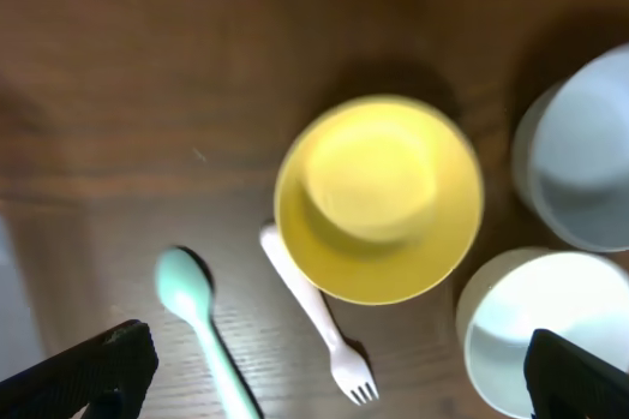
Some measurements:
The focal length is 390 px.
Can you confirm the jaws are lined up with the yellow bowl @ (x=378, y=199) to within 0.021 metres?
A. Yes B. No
B
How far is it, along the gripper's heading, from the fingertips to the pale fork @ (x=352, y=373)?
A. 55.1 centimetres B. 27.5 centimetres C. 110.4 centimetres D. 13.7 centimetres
D
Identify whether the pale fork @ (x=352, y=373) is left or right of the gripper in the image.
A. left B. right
B
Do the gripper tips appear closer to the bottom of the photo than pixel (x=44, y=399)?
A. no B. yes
A
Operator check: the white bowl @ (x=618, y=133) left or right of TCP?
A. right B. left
A
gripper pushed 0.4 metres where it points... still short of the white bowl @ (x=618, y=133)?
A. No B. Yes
A
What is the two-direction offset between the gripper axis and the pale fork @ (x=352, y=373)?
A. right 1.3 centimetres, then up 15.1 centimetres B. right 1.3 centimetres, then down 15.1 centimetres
B
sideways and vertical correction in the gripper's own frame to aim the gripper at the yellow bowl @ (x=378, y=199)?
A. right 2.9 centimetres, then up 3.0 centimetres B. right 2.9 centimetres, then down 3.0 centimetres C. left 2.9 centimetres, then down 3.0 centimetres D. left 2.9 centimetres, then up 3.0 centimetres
B
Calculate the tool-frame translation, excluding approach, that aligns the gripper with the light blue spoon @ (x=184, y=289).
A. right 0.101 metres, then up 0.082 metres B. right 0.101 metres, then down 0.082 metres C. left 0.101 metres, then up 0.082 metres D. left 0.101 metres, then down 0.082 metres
D
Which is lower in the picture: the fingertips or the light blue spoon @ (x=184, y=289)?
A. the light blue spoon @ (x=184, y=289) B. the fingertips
B
